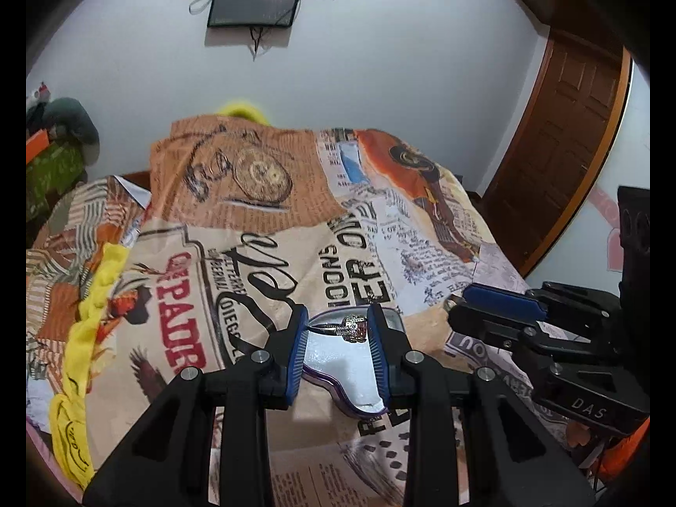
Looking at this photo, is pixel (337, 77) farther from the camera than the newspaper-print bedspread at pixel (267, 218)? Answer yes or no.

Yes.

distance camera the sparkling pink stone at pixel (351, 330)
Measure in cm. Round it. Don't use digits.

Twenty-one centimetres.

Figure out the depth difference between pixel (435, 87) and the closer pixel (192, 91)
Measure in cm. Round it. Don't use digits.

Thirty-five centimetres.

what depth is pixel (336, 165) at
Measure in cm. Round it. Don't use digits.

Sixty centimetres.

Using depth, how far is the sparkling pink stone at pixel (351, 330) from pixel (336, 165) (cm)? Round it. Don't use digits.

Forty-nine centimetres.

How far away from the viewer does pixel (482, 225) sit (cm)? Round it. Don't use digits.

Fifty-five centimetres.

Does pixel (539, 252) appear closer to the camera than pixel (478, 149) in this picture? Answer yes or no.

Yes.

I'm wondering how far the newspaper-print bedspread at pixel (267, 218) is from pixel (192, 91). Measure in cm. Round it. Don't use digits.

One hundred four centimetres.

